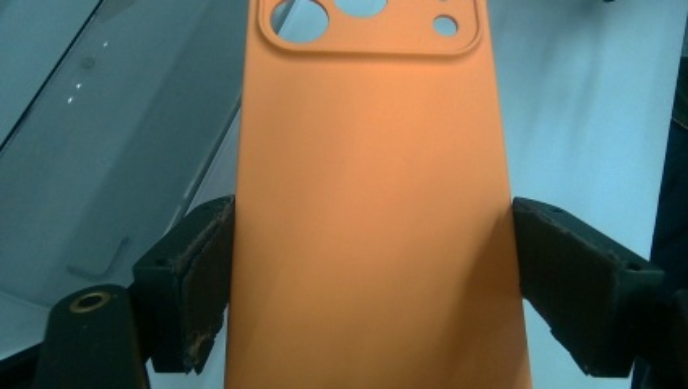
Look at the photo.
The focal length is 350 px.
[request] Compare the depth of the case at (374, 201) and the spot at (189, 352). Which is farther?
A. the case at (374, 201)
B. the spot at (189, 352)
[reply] A
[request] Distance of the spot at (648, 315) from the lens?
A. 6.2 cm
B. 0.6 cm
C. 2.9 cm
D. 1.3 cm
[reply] A
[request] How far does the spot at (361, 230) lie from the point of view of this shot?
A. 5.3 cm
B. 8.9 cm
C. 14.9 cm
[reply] B
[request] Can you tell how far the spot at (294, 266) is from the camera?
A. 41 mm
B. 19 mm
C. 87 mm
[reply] C
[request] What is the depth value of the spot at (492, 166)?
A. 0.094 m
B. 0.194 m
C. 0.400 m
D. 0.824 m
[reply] A
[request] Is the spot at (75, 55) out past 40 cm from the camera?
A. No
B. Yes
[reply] A
